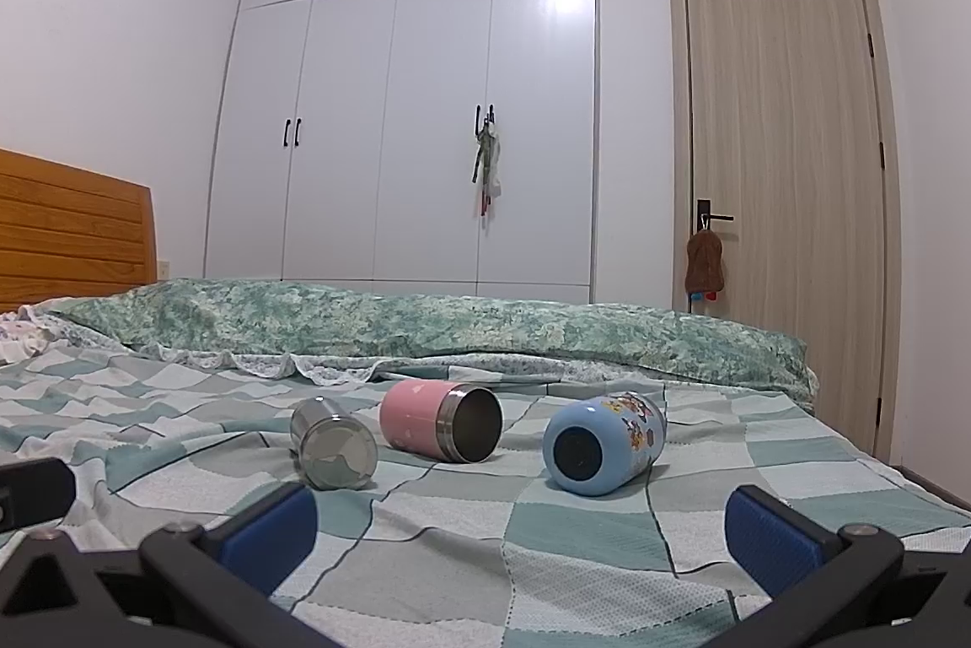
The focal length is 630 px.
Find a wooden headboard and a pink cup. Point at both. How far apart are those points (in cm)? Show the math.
Wooden headboard: pixel (8, 205), depth ≈ 135.9 cm
Pink cup: pixel (439, 418), depth ≈ 58.6 cm
Offset across the image ≈ 151.8 cm
Depth offset = 135.9 − 58.6 = 77.3 cm
Distance = √(offset across the image² + depth offset²) = √(151.8² + 77.3²) = 170.3 cm
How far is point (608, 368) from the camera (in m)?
1.075
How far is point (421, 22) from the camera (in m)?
2.342
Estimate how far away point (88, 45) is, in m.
1.657
